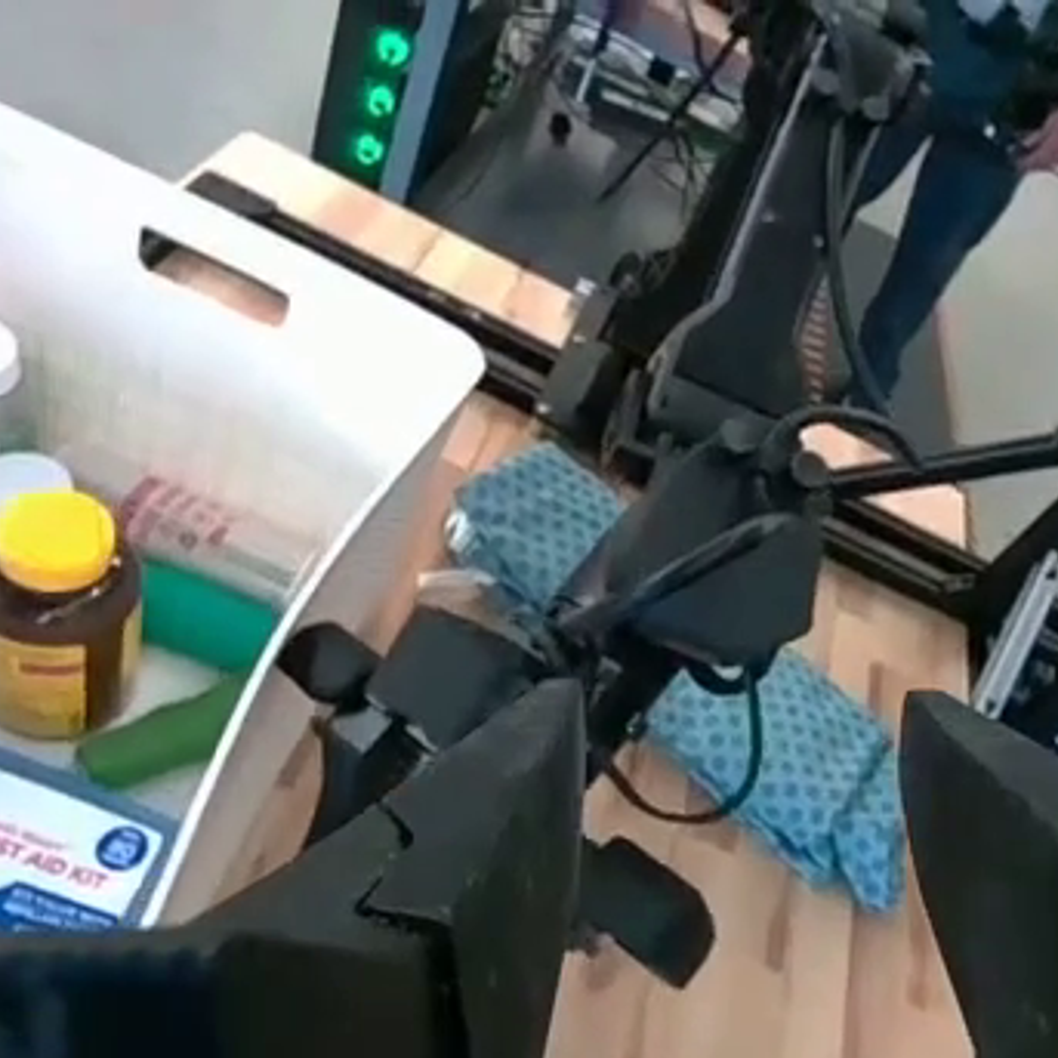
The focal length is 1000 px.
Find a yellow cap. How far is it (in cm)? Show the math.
Location: (53, 535)
Endpoints: (53, 491), (53, 590)
Size in the image = 590 − 491 = 99 px
Real size ≈ 4.5 cm
Distance = focal length × real size ÷ size in the image = 1000 × 4.5 ÷ 99 = 45.5 cm
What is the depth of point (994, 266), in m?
3.743
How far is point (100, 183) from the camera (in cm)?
49.1
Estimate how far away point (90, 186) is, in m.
0.493
